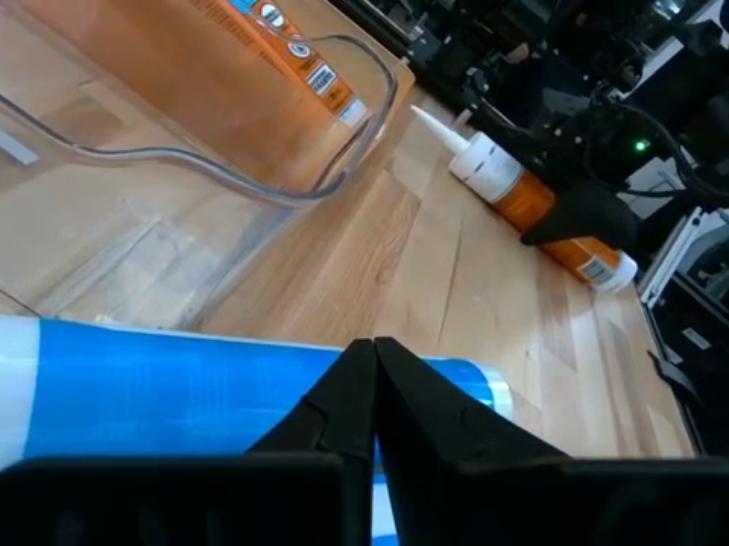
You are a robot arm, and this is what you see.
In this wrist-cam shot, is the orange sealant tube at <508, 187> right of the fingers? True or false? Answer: true
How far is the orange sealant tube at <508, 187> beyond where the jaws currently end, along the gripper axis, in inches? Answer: around 16.3 inches
